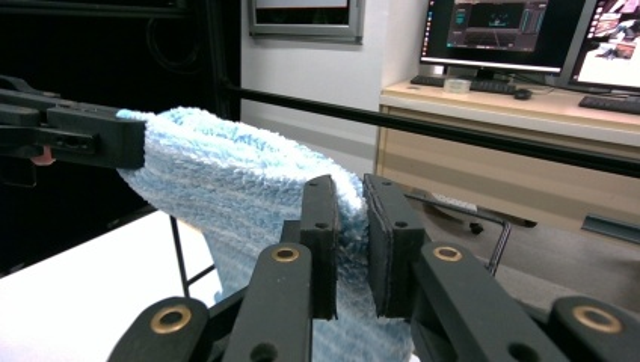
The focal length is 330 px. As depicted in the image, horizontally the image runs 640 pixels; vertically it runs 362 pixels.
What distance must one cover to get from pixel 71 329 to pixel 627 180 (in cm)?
146.4

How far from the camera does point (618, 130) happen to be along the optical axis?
98.8 cm

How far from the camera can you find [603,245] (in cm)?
165.0

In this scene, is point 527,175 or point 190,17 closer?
point 527,175

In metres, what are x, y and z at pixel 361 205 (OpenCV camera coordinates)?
(0.013, 0.008, 0.101)

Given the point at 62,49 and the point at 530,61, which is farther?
the point at 530,61

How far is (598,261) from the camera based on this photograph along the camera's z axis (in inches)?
60.30

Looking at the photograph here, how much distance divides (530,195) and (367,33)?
89.2 cm

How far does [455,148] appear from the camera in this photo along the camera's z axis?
4.378 feet

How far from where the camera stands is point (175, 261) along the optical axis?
560 mm

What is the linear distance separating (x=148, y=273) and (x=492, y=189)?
124.1cm

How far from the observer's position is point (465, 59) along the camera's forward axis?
1540 mm

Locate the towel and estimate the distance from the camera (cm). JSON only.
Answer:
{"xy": [242, 189], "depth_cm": 13.2}

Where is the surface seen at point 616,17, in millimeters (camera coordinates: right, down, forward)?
(1061, -584, 1169)

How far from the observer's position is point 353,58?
140.3 centimetres

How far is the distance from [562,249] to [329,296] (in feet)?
6.481

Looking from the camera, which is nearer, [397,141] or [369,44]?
[369,44]

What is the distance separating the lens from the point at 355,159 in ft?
5.151
